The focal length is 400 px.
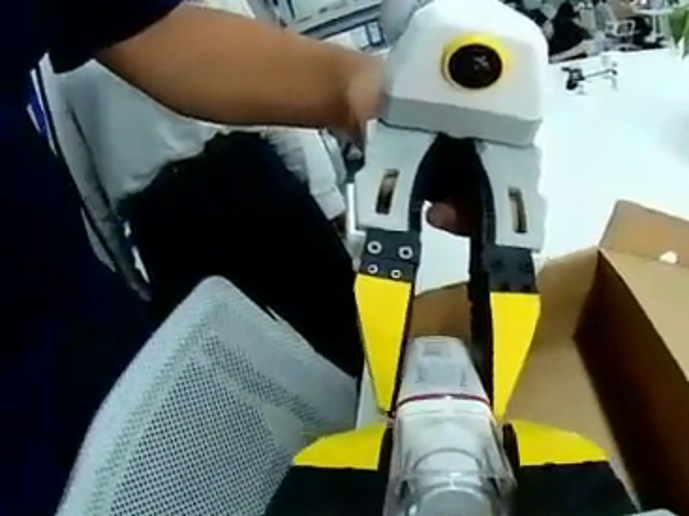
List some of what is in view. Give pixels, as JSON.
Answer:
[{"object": "mesh chair", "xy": [164, 449]}]

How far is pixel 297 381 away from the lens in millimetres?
337

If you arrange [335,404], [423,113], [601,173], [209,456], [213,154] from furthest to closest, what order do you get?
[213,154]
[601,173]
[335,404]
[209,456]
[423,113]

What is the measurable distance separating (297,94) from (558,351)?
11.38 inches

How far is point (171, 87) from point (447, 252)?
36.6cm

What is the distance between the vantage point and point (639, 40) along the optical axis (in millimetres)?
3763

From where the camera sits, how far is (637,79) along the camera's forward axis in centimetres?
82.3

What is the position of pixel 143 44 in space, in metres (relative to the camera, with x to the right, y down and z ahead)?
(-0.189, -0.178, 0.278)

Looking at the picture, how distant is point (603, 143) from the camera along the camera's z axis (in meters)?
0.56

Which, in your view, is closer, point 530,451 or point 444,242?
point 530,451

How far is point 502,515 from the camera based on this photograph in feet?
0.21

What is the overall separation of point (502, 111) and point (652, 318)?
149mm

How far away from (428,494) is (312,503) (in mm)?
24

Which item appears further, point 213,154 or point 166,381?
point 213,154

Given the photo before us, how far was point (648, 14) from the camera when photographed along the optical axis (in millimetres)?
3548

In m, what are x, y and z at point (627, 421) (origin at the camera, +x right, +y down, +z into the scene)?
(0.188, 0.118, 0.204)

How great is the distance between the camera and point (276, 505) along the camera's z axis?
6.9 centimetres

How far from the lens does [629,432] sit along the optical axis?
0.649ft
